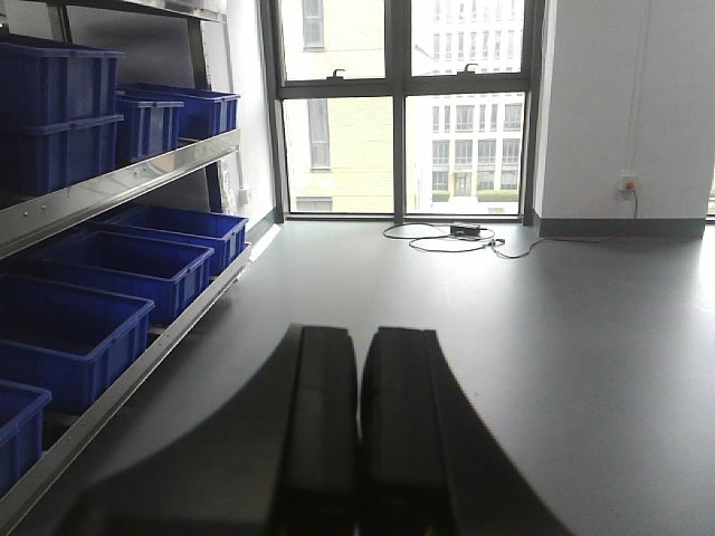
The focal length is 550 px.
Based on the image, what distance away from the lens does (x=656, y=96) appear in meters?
2.846

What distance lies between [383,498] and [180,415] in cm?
171.0

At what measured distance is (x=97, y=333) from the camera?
1598 millimetres

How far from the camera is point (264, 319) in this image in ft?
7.331

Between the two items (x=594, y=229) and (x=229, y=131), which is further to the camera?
(x=594, y=229)

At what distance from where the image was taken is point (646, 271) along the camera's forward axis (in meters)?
2.547

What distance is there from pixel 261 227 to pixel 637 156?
211.4 centimetres

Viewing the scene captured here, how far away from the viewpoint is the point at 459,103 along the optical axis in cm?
333.4

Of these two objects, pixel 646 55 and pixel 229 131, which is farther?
pixel 646 55

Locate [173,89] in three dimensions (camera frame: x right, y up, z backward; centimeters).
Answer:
(-69.3, 62.2, -224.2)

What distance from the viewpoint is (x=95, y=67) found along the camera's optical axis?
132.4cm

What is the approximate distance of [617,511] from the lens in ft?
4.017

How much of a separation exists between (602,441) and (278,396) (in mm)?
1598

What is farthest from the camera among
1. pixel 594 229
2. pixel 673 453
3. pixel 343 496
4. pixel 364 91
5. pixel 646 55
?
pixel 364 91

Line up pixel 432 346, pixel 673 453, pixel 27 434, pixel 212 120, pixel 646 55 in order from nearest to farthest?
pixel 432 346 < pixel 27 434 < pixel 673 453 < pixel 212 120 < pixel 646 55

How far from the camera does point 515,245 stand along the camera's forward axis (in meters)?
3.009

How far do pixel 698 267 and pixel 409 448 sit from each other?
298.7cm

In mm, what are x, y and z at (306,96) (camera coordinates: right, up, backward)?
(-241, 933, -3506)

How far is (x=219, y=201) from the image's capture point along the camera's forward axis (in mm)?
2544

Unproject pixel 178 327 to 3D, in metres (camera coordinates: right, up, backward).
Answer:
(-0.548, -0.280, -1.816)

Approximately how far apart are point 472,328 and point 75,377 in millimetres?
1363

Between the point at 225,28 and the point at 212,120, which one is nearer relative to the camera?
the point at 212,120

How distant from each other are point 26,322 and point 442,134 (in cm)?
252.1
